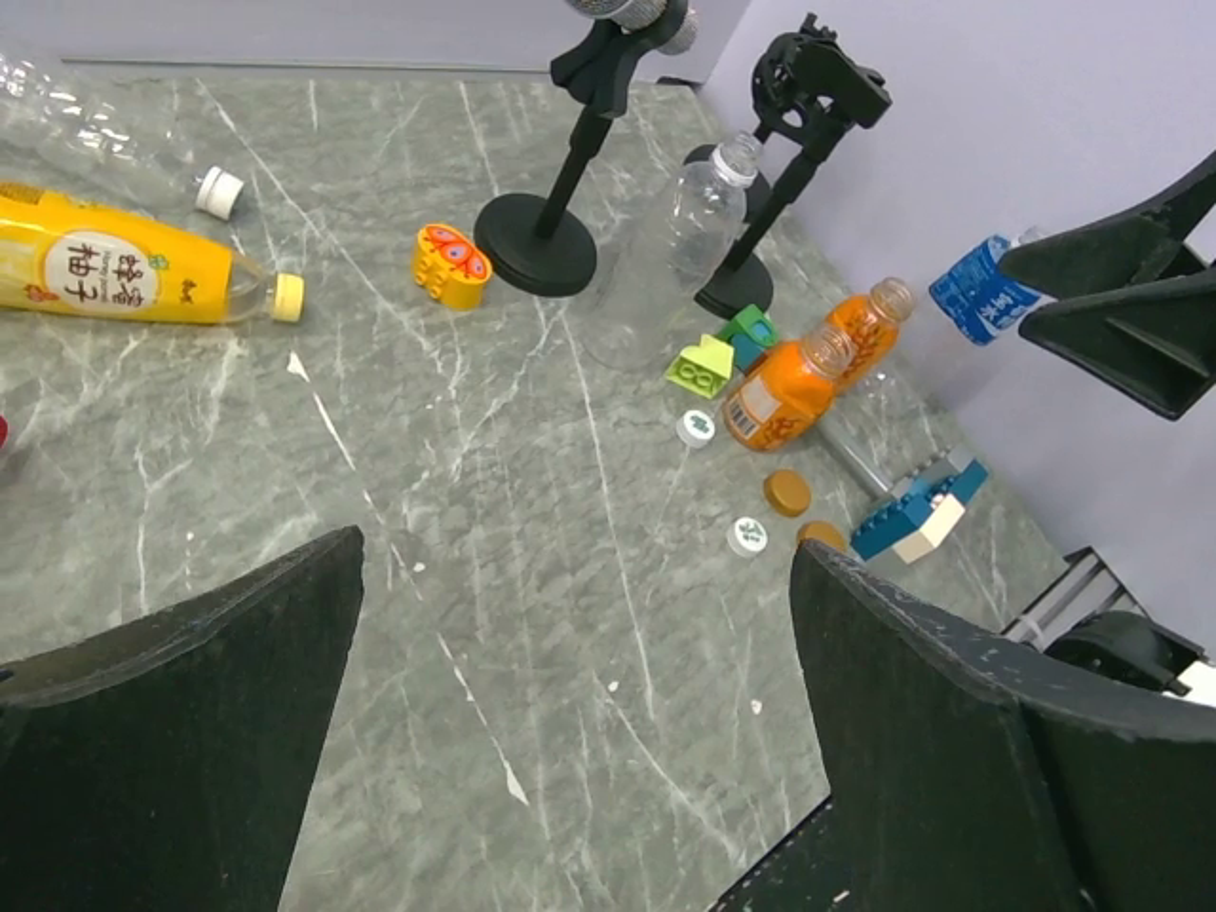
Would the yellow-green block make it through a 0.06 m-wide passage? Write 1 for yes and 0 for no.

1

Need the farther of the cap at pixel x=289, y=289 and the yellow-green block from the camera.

the yellow-green block

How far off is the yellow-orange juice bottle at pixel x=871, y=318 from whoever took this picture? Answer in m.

0.649 m

